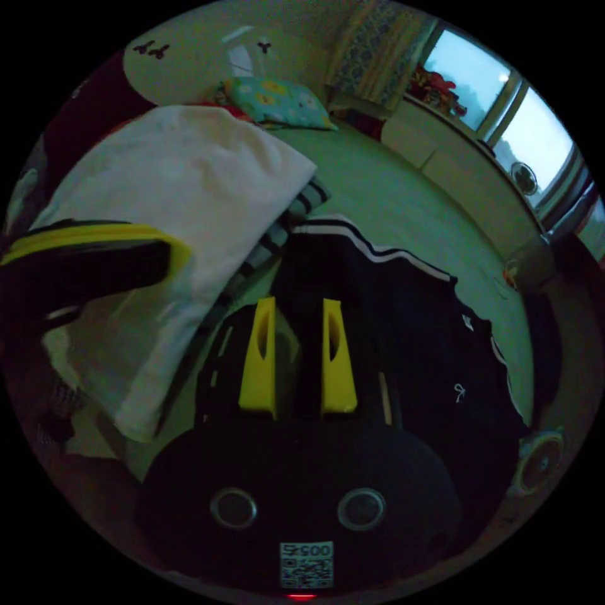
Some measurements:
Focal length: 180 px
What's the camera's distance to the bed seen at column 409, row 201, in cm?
53.2 cm
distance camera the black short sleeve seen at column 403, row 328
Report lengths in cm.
26.8 cm
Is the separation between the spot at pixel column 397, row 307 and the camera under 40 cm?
yes
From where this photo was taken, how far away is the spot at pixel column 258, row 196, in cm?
17.4 cm
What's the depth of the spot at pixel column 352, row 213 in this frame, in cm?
37.1 cm
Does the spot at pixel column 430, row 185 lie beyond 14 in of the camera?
yes
